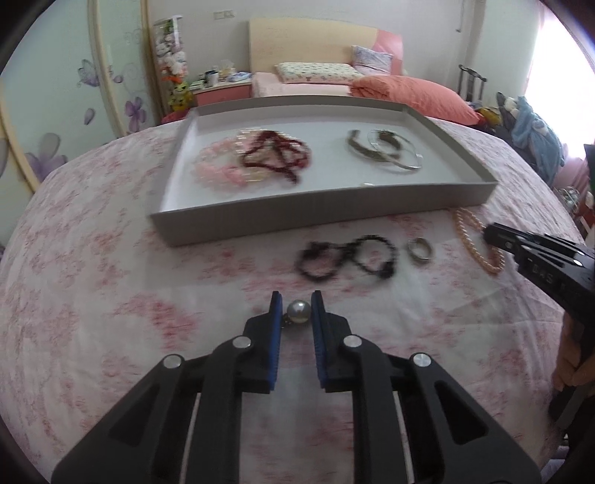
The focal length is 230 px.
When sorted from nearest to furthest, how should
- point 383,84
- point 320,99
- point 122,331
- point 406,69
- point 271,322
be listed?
point 271,322, point 122,331, point 320,99, point 383,84, point 406,69

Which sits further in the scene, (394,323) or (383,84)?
(383,84)

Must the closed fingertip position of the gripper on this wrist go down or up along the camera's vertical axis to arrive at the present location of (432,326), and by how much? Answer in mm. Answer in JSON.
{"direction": "down", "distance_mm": 18}

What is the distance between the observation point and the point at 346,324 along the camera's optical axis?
0.286ft

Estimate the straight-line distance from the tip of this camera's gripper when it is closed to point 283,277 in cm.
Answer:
1.8

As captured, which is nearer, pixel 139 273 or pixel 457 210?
pixel 139 273

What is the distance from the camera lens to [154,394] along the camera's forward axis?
4.7cm

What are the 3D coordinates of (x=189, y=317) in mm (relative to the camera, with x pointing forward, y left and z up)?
(120, 64, -44)

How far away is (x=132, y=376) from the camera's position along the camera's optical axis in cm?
9.2

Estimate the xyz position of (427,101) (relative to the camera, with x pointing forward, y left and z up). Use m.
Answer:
(0.892, -0.696, 0.754)

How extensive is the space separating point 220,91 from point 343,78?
3.120 feet

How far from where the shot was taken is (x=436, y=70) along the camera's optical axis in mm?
1746

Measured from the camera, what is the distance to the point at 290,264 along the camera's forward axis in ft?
0.479

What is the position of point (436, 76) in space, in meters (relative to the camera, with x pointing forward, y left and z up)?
(1.820, -1.698, 2.015)

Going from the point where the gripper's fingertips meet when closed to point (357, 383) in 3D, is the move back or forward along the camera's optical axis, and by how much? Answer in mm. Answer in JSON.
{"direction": "back", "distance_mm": 72}

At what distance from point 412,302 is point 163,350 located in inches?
6.13

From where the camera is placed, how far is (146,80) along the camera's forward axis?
1.221 m

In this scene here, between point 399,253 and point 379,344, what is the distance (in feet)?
0.225

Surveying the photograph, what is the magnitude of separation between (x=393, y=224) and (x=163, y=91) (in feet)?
7.317

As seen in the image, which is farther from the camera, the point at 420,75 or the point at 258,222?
the point at 420,75

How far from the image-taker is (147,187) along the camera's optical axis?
0.193 metres

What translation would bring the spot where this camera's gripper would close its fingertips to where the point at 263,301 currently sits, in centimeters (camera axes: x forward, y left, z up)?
(-0.1, 1.9, 0.1)

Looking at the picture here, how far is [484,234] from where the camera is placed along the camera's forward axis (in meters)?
0.163

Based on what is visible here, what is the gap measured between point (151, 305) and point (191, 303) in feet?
0.098

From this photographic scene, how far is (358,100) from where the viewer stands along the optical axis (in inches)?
11.08

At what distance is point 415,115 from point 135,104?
1808 mm

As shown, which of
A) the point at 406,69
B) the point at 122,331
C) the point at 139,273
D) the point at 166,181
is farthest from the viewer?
the point at 406,69
